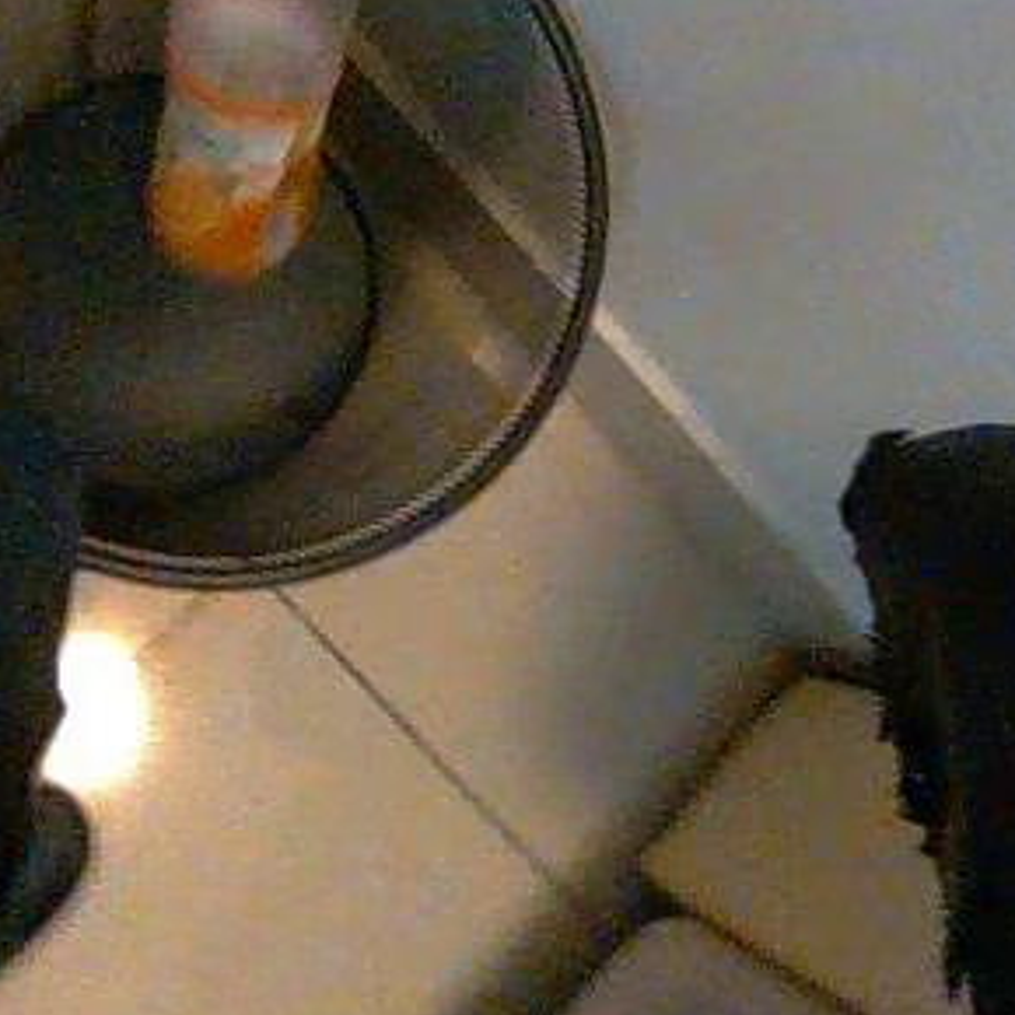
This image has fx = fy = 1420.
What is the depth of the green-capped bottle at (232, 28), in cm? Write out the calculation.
Real span ≈ 5.8 cm
Opposite edges: (166, 23), (347, 37)
Span in pixels = √((347 - 166)² + (37 - 23)²) = 182 px
Depth = focal length · real span / span in pixels = 1420 · 5.8 / 182 = 45.3 cm
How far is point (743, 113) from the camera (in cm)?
42.5
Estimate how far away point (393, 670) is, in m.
0.674
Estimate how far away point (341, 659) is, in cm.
67.1
